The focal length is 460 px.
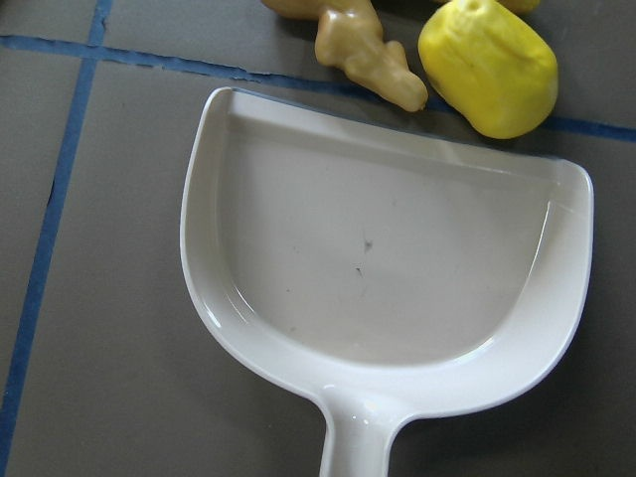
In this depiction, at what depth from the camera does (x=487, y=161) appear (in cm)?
29.9

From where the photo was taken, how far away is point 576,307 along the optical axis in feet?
0.83

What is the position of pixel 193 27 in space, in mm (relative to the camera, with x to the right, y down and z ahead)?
(-82, -141, 304)

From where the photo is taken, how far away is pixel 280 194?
0.29 m

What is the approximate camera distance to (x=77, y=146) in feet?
0.94

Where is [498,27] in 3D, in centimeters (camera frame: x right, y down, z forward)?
(10.0, -11.9, 25.7)

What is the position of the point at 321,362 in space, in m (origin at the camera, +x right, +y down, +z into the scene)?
(0.002, 0.071, 0.270)

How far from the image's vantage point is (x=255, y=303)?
0.28m

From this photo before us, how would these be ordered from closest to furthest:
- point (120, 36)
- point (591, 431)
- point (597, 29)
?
point (591, 431) < point (120, 36) < point (597, 29)

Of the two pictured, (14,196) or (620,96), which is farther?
(620,96)

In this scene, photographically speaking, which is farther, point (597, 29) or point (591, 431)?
point (597, 29)

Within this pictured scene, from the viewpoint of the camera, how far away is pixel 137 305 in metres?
0.27

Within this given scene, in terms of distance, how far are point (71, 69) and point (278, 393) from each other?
0.791ft

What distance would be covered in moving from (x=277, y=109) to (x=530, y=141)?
168 millimetres

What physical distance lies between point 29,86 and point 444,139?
0.877 ft

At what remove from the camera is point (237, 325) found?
257 mm

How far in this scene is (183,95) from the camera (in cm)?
29.6

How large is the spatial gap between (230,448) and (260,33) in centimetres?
26.0

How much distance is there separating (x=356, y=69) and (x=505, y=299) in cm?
16.9

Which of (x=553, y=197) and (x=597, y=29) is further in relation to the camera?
(x=597, y=29)

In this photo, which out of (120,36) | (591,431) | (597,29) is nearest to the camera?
(591,431)

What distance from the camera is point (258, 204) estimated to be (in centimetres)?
28.5

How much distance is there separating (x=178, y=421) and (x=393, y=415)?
0.13 metres
